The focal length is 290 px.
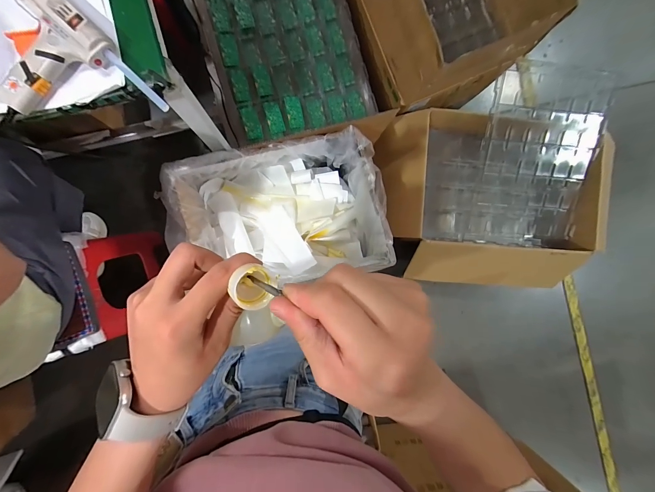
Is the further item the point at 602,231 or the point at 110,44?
the point at 602,231

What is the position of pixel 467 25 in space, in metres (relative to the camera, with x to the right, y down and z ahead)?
(0.512, -0.803, 1.056)

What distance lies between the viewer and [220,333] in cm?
20.9

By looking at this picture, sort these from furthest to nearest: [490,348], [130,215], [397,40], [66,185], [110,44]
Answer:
[490,348], [130,215], [397,40], [66,185], [110,44]

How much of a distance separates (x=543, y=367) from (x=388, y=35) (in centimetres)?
154.5

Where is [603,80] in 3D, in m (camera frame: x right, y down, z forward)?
(0.972, -0.584, 1.019)

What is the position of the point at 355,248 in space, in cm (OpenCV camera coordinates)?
(9.8, 1.0, 99.4)

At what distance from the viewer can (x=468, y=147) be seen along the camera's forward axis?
4.149 ft

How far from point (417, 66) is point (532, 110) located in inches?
19.34

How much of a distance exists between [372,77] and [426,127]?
0.304 metres

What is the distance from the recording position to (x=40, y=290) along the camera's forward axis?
1.968ft

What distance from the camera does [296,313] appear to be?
6.38 inches

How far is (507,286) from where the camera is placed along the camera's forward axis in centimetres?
132.1

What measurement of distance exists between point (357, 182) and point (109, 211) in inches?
40.65

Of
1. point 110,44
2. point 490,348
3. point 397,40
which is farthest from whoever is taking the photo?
point 490,348

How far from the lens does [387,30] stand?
97.5cm

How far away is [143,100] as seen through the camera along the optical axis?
1.184 metres

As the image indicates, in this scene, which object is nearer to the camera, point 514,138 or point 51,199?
point 51,199

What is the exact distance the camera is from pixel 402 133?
1075 millimetres

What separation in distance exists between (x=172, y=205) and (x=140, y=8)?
41.5 centimetres

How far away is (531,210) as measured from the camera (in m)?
1.195

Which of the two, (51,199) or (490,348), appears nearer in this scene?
(51,199)

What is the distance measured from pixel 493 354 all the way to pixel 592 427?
496mm
